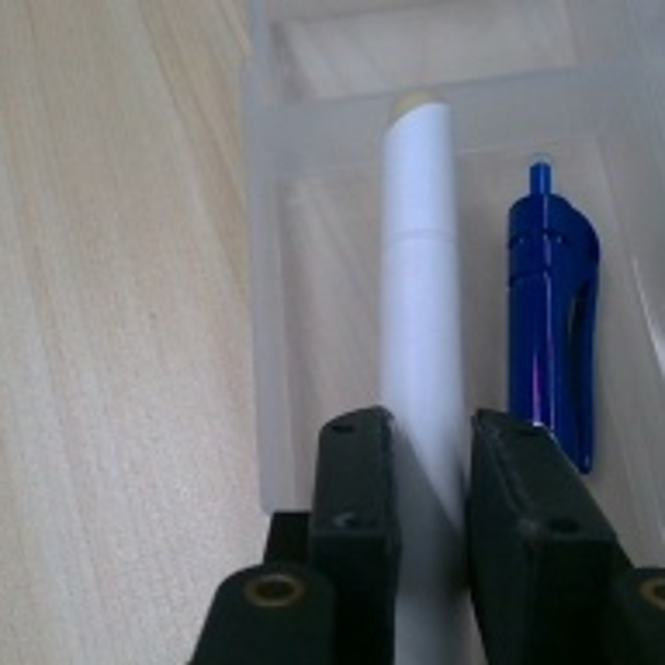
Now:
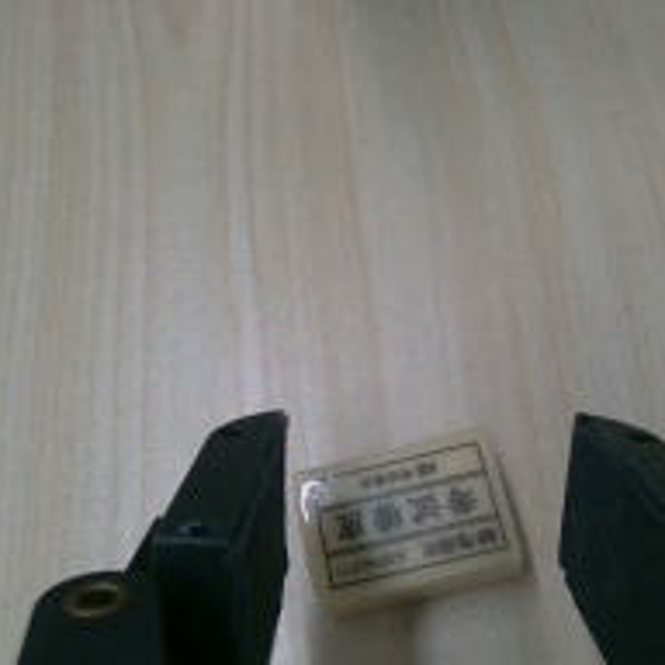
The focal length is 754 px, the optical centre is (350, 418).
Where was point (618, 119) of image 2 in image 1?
out of view
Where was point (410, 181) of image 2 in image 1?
out of view
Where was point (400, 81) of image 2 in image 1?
out of view
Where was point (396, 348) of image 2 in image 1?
out of view
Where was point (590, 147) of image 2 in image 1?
out of view
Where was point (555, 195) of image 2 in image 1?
out of view
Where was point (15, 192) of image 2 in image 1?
out of view
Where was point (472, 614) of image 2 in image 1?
out of view
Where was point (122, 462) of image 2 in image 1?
out of view
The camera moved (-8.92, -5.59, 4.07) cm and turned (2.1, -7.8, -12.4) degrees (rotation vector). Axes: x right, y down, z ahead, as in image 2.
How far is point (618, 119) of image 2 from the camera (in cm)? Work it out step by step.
Match in image 1: out of view, so can't triangulate
Estimated depth: about 15.5 cm
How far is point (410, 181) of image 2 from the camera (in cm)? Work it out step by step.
Match in image 1: out of view, so can't triangulate
Estimated depth: about 15.6 cm
